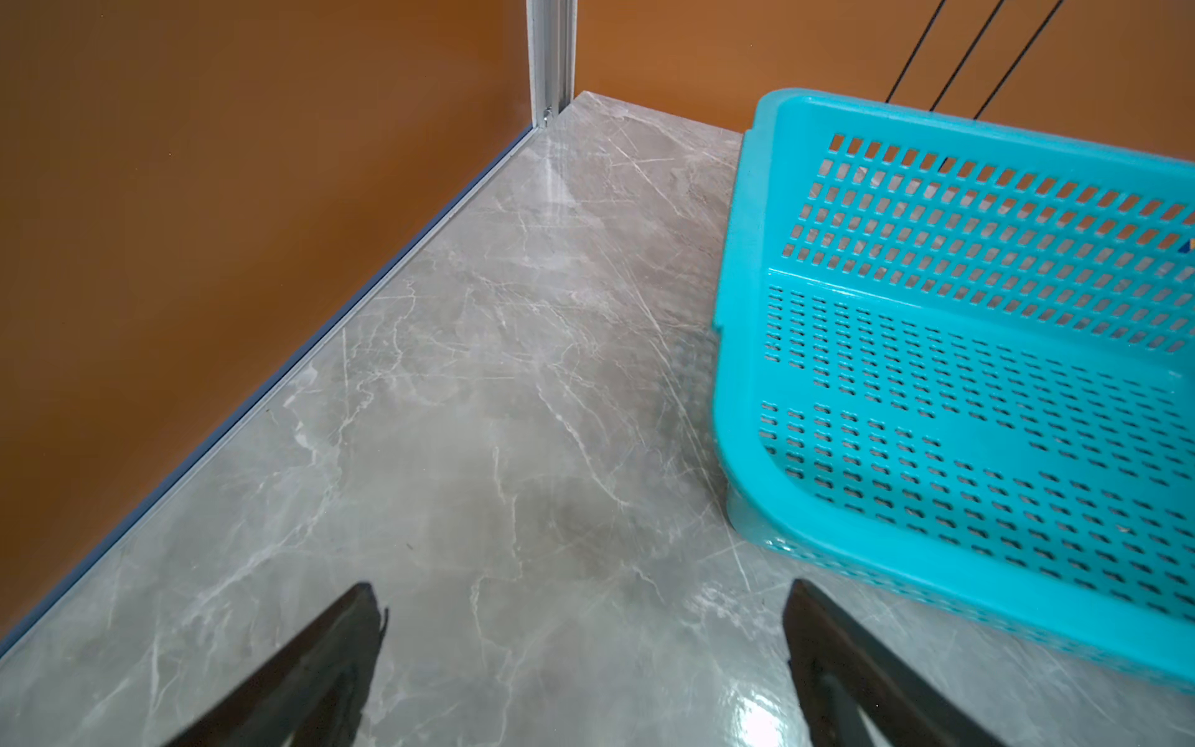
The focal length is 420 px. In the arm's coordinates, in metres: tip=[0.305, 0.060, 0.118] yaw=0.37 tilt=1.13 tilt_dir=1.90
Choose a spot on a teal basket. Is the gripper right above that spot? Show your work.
Teal basket: pixel (956, 312)
Where the gripper would land: (566, 654)
Error right in the picture ≈ 0.267 m
Error up in the picture ≈ 0.186 m
Picture right, in the arm's axes = (cos(yaw), sin(yaw)) = (cos(0.37), sin(0.37)) = (0.932, 0.362)
Picture up, in the arm's axes = (-sin(yaw), cos(yaw)) = (-0.362, 0.932)
Move = error right × picture right + error up × picture up = 0.267 × (0.932, 0.362) + 0.186 × (-0.362, 0.932) = (0.182, 0.270) m
Goal = tip + move = (0.305, 0.060) + (0.182, 0.270) = (0.487, 0.330) m
Distance to move = √(0.182² + 0.270²) = 0.326 m
Lined up (within 0.02 m)? 0.326 ≥ 0.02, so no
